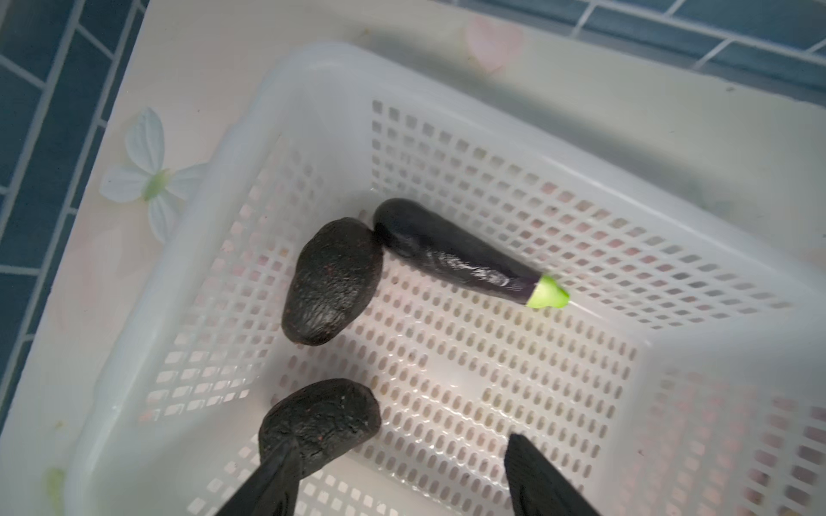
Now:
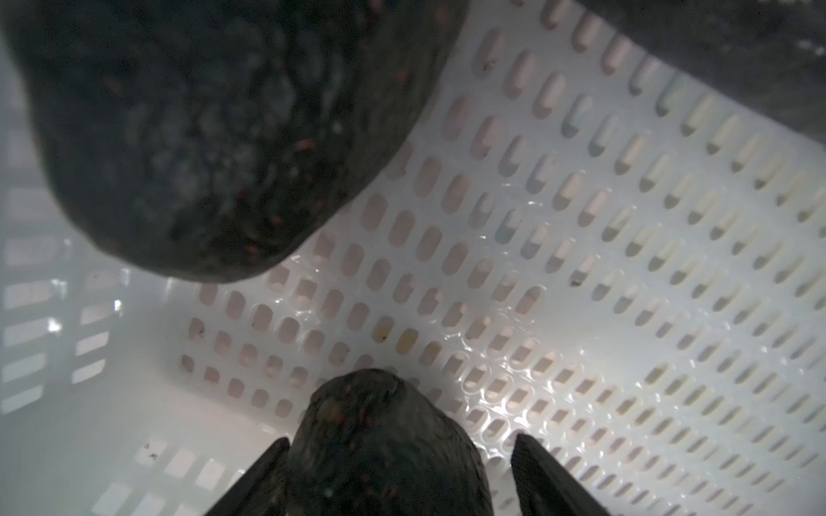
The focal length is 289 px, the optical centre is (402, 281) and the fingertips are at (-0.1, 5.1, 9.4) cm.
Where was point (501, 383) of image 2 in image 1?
[417, 403]
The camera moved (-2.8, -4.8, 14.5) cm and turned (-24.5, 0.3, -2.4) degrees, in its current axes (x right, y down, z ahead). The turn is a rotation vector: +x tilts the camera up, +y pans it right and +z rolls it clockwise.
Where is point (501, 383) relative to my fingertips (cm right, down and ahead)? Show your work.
Match in image 1: (417, 403)
Lens distortion: small
Without the rotation = (417, 403) rotated by (24.5, -0.3, 2.4) degrees = (412, 273)
Parallax in y = 273 - 383 = -110 px
Pixels from centre = 273 - 281 = -8 px
Depth = (focal length * move down - pixels from centre * move ahead) / parallax = (289 * (-4.8) - (-8) * 14.5) / (-110) = (-1387.2 - (-116)) / (-110) = -1271.2 / (-110) = 11.6 cm
Right of the camera ≈ 4.0 cm
Down from the camera ≈ 3.8 cm
From the fingertips = (right, down, depth) - fingertips = (4.0, 3.8, 11.6) - (-0.1, 5.1, 9.4) = (4.1, -1.3, 2.2) cm
Would the fingertips close on that exact spot? no
